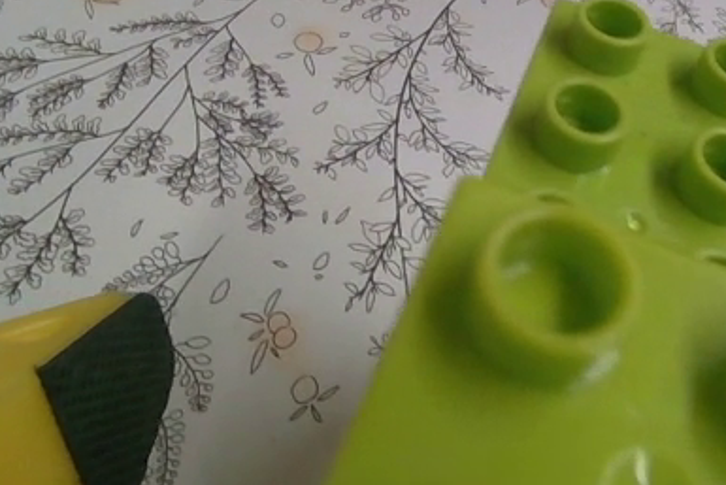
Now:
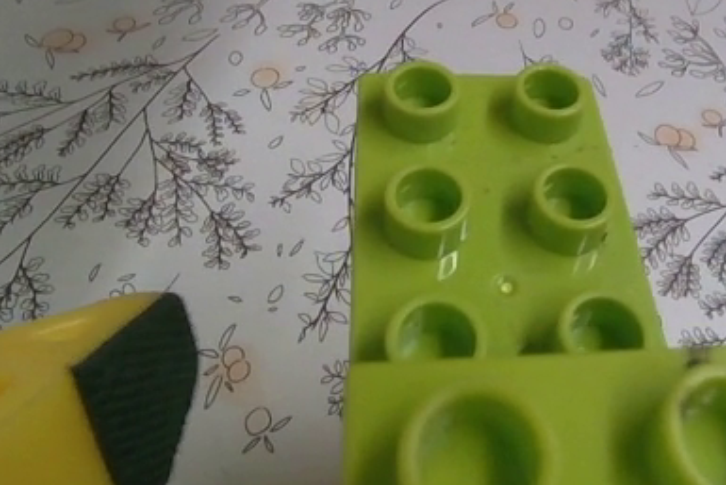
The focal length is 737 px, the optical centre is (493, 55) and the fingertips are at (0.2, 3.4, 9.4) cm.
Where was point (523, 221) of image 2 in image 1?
[668, 182]
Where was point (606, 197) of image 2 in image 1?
out of view
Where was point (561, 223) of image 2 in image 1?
[713, 183]
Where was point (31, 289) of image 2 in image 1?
[71, 241]
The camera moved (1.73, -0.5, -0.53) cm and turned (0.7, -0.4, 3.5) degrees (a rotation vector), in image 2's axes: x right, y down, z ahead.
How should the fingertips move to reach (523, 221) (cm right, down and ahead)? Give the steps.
Same point in image 1: (668, 182)
Lens distortion: small
Corrected for the turn = (668, 182) rotated by (-0.7, 0.4, -3.5) degrees = (682, 180)
Shift in x = 682 - 523 = 159 px
Pixels from centre = 682 - 493 = 189 px
Depth = (focal length * move right - pixels from centre * move ahead) / shift = (737 * 1.73 - 189 * (-0.53)) / 159 = (1275.01 - (-100.17)) / 159 = 1375.18 / 159 = 8.6 cm
Right of the camera = (x - centre x) * depth / focal length = (523 - 493) * 8.6 / 737 = 0.4 cm
Down from the camera = (y - centre y) * depth / focal length = (221 - 55) * 8.6 / 737 = 1.9 cm
From the fingertips = (right, down, depth) - fingertips = (0.4, 1.9, 8.6) - (0.2, 3.4, 9.4) = (0.2, -1.5, -0.8) cm
Is that point where the fingertips would close? maybe
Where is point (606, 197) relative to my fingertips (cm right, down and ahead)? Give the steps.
Same point in image 1: out of view, so can't triangulate
Depth by eye ≈ 8.1 cm
Right of the camera = (x - centre x) * depth / focal length = (606 - 493) * 8.1 / 737 = 1.2 cm
Down from the camera = (y - centre y) * depth / focal length = (197 - 55) * 8.1 / 737 = 1.6 cm
From the fingertips = (right, down, depth) - fingertips = (1.2, 1.6, 8.1) - (0.2, 3.4, 9.4) = (1.0, -1.8, -1.3) cm
Is that point where the fingertips would close? no
